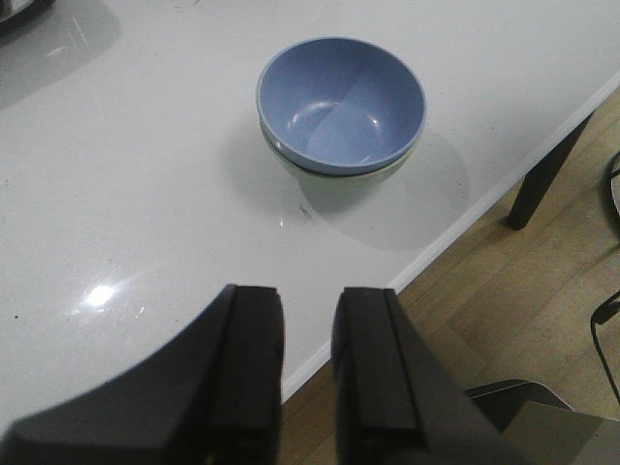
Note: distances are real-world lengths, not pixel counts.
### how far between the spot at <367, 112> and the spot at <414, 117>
Somewhere around 5.6 centimetres.

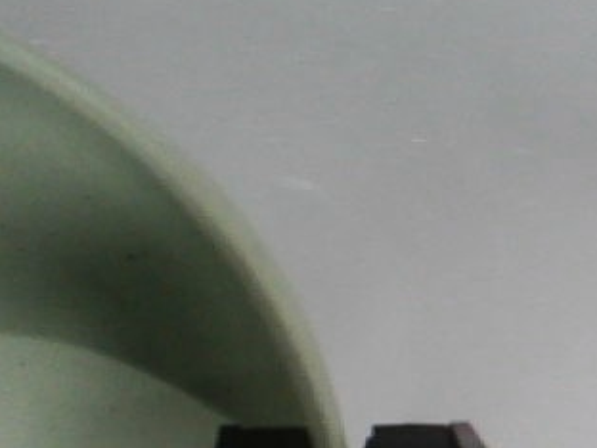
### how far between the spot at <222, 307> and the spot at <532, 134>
Somewhere around 11.2 centimetres.

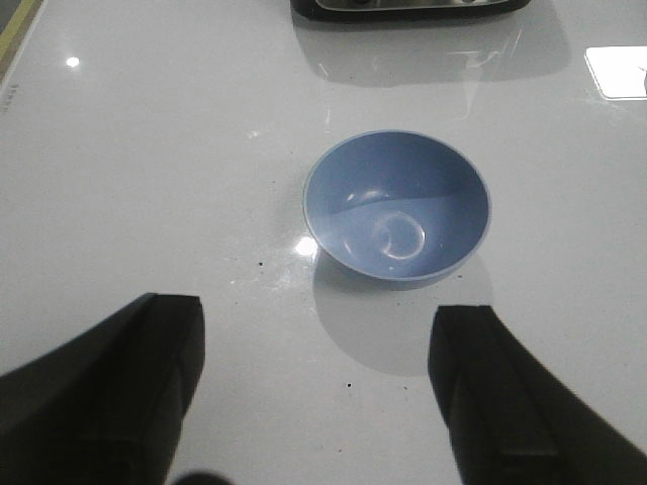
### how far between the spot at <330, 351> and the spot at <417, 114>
Somewhere around 24.8 centimetres.

